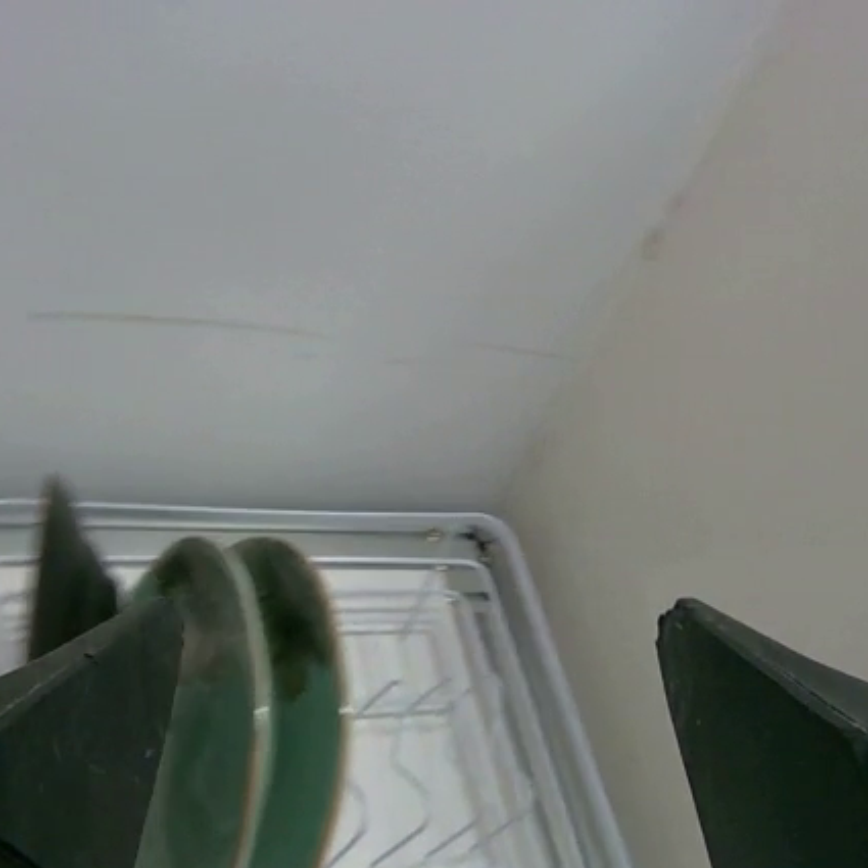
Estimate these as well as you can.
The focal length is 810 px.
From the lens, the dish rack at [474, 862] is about 0.48 m away.
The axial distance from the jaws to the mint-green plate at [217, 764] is 0.05 m.
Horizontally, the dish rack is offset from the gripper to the right.
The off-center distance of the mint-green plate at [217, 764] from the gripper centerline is 0.08 m left.
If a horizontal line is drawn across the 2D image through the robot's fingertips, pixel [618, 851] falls below it.
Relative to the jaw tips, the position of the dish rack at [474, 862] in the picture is lower.
